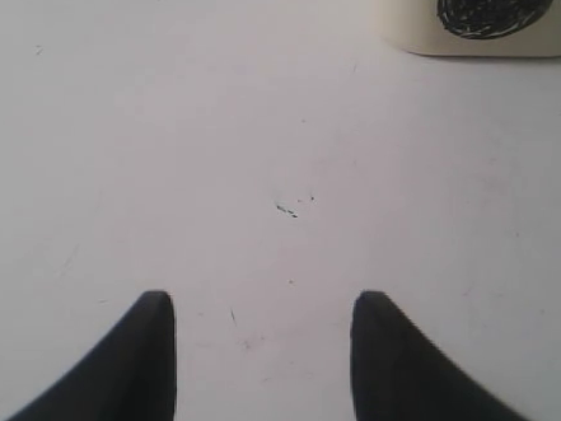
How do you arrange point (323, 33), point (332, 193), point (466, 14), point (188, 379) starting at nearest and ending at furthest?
point (188, 379)
point (332, 193)
point (466, 14)
point (323, 33)

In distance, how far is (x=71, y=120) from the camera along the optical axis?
387 millimetres

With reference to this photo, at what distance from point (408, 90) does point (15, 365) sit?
271 millimetres

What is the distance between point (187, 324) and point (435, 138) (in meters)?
0.18

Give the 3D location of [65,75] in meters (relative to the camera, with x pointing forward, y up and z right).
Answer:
(0.425, 0.093, -0.149)

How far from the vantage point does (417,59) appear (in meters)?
0.42

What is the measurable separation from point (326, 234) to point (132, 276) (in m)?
0.10

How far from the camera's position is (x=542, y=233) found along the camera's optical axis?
30.8 centimetres

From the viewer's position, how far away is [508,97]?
1.269 feet

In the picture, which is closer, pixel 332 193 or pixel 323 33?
pixel 332 193

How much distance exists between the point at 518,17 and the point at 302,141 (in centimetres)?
15.4

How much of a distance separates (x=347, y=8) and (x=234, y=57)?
4.17 inches

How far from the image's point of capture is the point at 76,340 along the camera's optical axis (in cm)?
27.3

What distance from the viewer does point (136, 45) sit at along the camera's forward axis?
0.45 metres

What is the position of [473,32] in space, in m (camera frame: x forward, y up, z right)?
(0.393, 0.112, 0.121)

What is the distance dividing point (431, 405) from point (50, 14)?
0.49 meters

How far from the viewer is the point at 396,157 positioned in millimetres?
351

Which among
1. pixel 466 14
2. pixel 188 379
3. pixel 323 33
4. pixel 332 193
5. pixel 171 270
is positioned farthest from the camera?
pixel 323 33

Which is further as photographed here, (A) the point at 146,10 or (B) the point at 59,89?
(A) the point at 146,10

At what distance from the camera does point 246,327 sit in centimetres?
27.5

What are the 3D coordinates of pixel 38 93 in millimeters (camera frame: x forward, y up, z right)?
(409, 78, -161)

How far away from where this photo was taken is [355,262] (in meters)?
0.30
